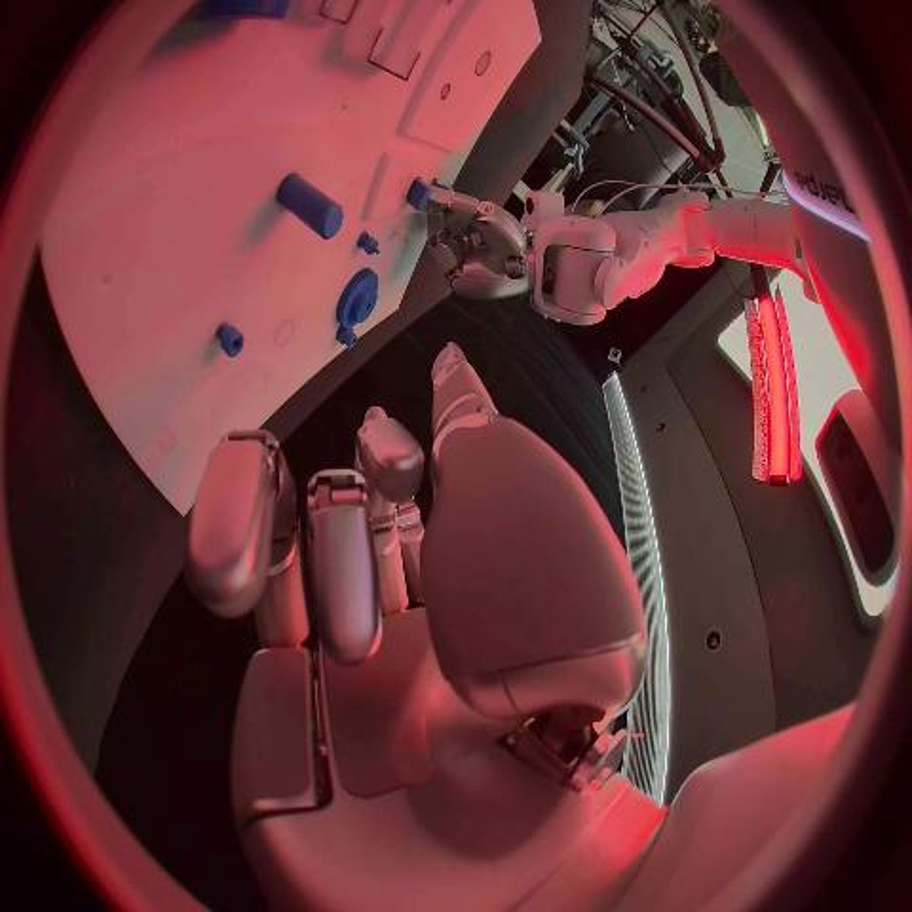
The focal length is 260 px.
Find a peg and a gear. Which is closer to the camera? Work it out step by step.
Peg: pixel (308, 202), depth ≈ 9.1 cm
Gear: pixel (358, 297), depth ≈ 24.5 cm
Comparison: 9.1 < 24.5
Closer to the camera: peg
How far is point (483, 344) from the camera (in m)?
1.52
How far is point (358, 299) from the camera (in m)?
0.25
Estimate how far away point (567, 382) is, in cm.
205.8
